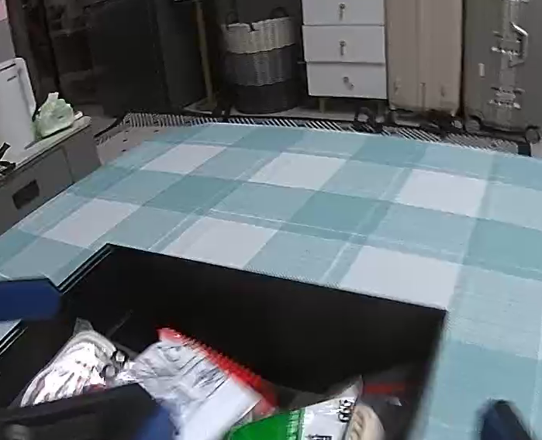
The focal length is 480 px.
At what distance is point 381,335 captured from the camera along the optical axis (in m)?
0.187

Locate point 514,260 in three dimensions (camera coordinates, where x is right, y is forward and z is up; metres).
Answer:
(0.176, 0.313, -0.026)

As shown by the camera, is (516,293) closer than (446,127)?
Yes

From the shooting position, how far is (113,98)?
8.228 feet

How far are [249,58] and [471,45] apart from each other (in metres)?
0.934

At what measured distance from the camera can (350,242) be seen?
0.356 metres

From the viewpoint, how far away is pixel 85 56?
2.556 metres

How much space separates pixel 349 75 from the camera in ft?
6.220

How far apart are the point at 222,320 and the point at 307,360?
0.045 m

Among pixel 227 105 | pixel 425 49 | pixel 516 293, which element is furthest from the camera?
pixel 227 105

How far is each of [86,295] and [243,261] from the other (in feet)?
0.466

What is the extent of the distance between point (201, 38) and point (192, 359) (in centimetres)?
231.1

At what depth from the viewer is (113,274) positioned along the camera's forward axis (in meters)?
0.246

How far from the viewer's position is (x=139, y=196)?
475mm

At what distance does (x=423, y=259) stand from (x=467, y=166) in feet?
0.603

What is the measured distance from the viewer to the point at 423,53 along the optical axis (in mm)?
1697

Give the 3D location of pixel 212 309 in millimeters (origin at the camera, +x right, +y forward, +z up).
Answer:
(-29, 226, -42)

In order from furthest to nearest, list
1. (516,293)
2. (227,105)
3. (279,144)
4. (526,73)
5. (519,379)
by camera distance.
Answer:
(227,105) → (526,73) → (279,144) → (516,293) → (519,379)

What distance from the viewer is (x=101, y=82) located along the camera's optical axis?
97.68 inches

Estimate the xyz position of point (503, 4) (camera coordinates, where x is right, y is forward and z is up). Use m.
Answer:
(0.792, 1.435, 0.805)

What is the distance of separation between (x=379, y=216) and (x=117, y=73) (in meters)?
2.346

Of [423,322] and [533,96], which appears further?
[533,96]

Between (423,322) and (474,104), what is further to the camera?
(474,104)
